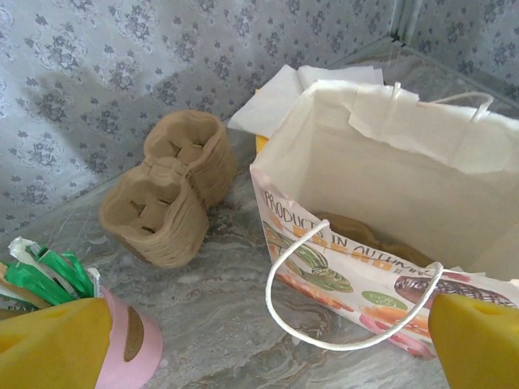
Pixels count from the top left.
**Looking from the pink cup @ [122, 372] in the image, is the brown cardboard cup carrier @ [156, 206] up or down?
A: up
B: down**
A: up

**Is the brown cardboard cup carrier @ [156, 206] to the left or right of the bag @ [424, 172] in the image?
A: left
B: right**
A: left

**If the robot moves its gripper to the left, does the gripper head toward the pink cup @ [122, 372]?
A: No
B: Yes**
B: Yes

